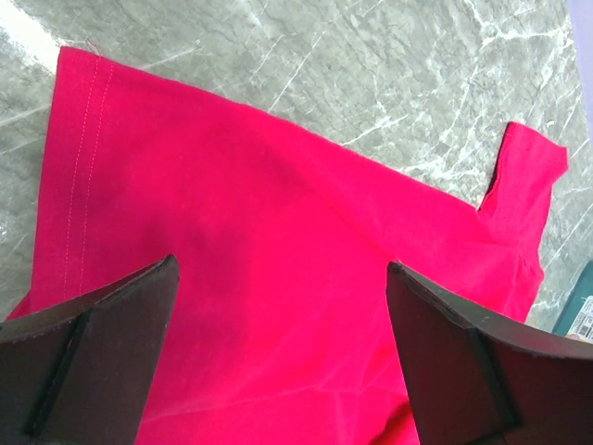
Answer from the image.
Give the along-axis distance from the fingertip plane to the red cloth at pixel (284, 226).
0.085 m

Gripper pointing at the red cloth with under 0.039 m of offset from its axis? Reply YES or NO.
NO

